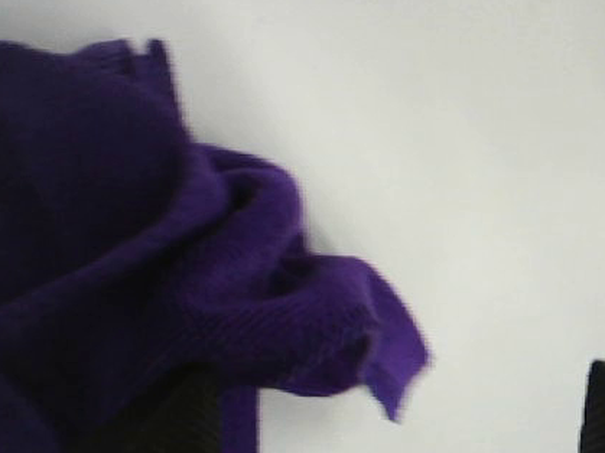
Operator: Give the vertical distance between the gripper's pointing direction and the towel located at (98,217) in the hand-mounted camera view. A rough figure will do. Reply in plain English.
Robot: Jog 2 centimetres up.
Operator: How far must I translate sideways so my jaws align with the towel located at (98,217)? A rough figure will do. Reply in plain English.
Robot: Roughly 6 centimetres to the left.
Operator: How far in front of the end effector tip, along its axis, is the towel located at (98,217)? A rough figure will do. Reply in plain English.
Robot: 4 centimetres along the approach axis.
